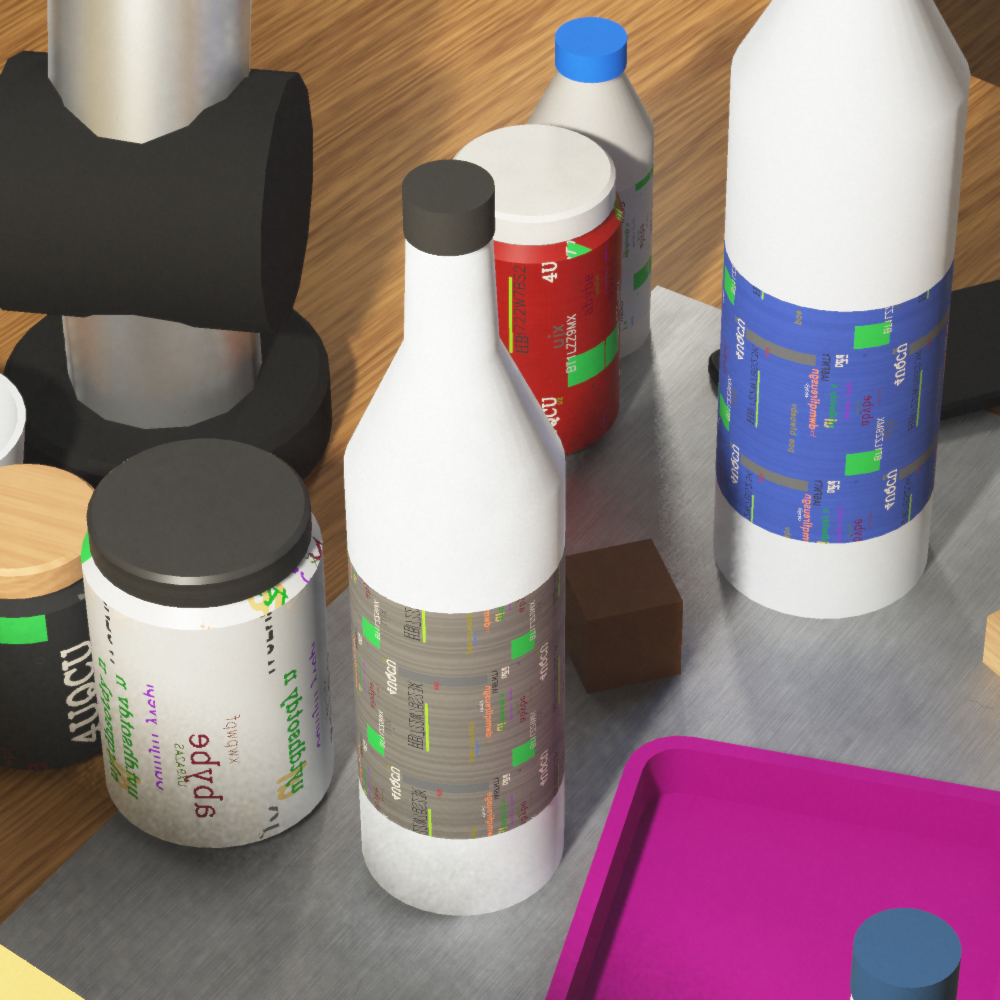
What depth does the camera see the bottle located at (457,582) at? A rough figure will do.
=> 123 cm.
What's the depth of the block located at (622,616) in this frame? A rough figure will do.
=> 140 cm.
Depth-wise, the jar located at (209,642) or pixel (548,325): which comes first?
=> The jar located at (209,642).
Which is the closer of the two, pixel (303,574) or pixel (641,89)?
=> Pixel (303,574).
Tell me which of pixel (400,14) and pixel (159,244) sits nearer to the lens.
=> Pixel (159,244).
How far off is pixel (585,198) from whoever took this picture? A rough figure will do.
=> 146 cm.
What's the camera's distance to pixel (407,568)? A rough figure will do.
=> 123 cm.
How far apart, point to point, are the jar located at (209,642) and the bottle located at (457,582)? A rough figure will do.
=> 11 cm.
